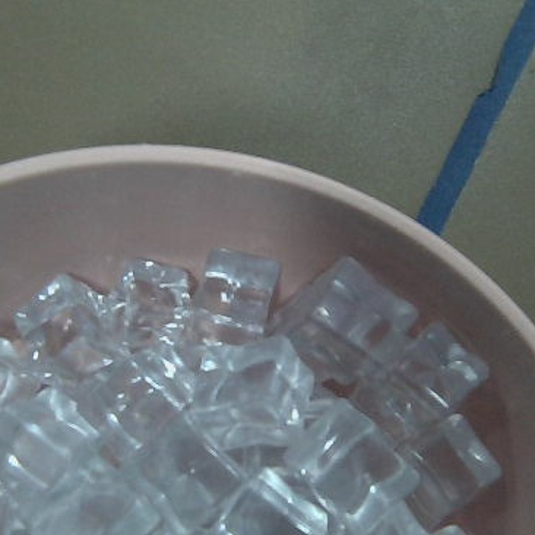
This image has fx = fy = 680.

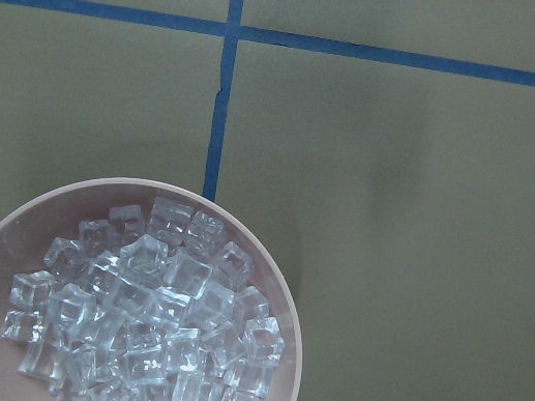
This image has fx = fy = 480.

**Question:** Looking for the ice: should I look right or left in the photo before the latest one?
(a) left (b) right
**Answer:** b

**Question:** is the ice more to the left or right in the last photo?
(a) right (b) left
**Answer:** b

